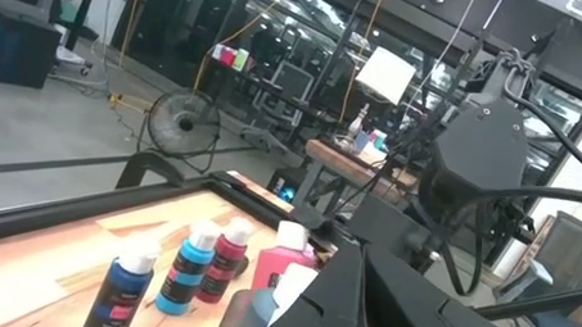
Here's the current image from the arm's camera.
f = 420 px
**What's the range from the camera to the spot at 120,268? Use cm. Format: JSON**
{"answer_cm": 33.6}

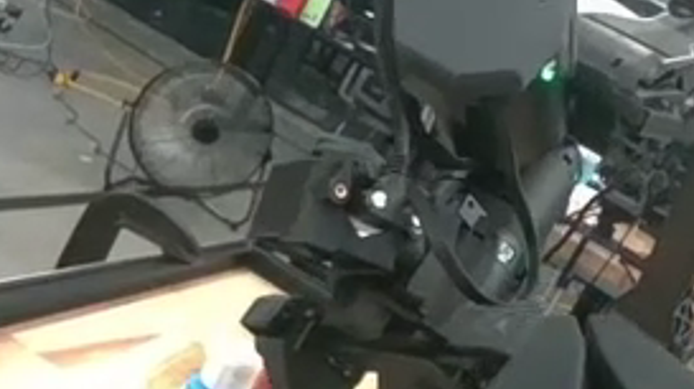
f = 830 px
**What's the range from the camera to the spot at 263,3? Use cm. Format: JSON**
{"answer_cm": 396.6}

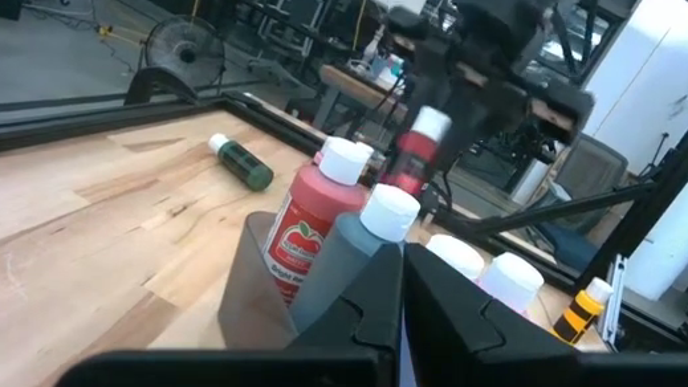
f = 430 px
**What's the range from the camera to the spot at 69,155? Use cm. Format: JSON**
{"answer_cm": 43.8}

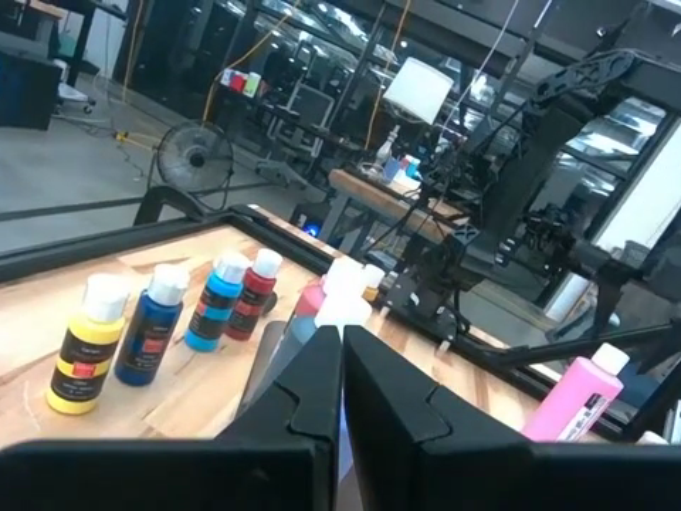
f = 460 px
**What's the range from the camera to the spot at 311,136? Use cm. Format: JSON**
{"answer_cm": 442.8}

